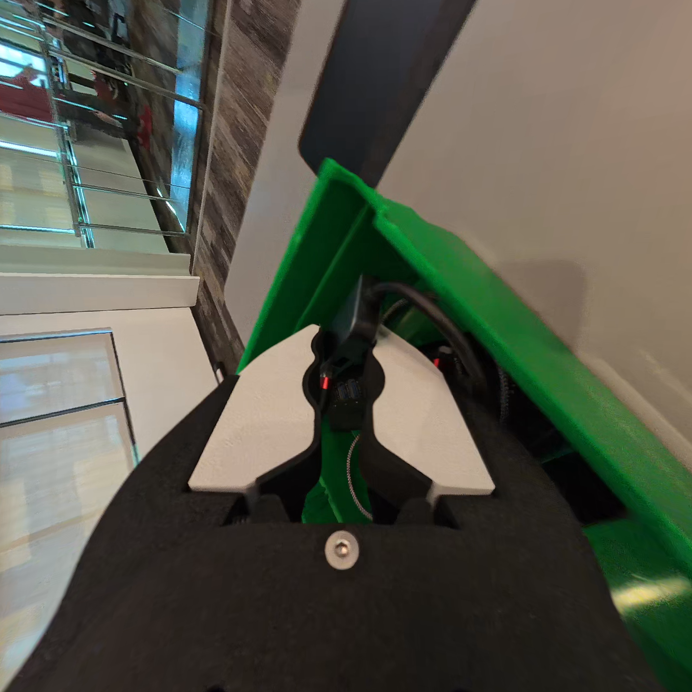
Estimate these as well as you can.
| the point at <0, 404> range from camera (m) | 2.021 |
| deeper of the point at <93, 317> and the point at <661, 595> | point at <93, 317> |
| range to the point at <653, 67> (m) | 0.113 |
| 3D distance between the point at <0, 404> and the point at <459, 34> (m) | 3.144 |
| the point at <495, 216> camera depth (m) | 0.163 |
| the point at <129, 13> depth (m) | 3.505 |
